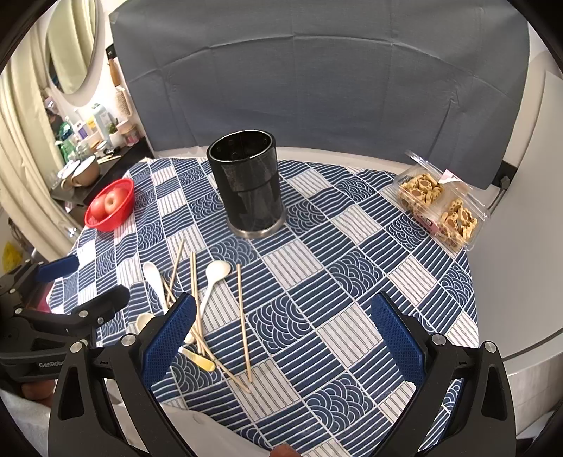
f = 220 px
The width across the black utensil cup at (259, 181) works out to 0.098 meters.
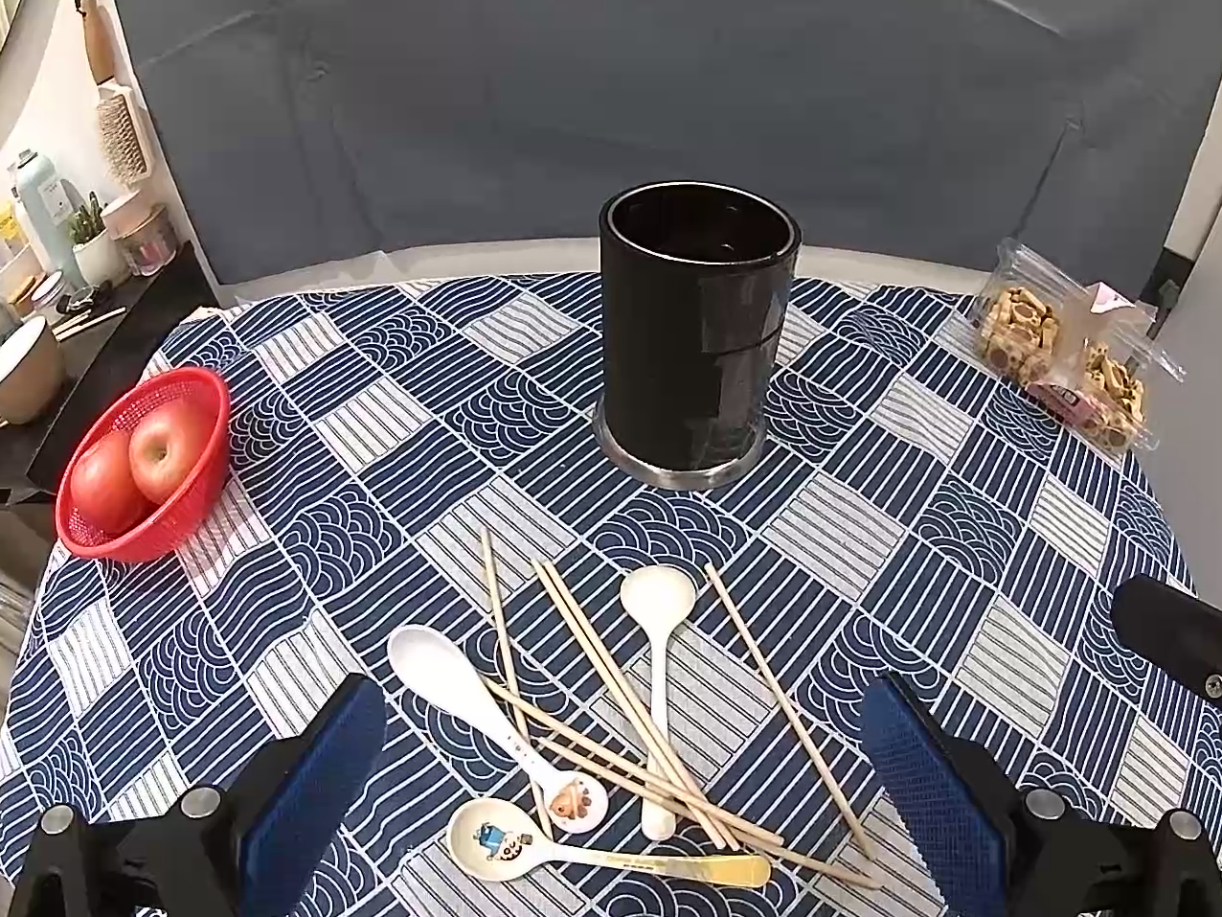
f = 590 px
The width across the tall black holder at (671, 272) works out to 0.096 meters.
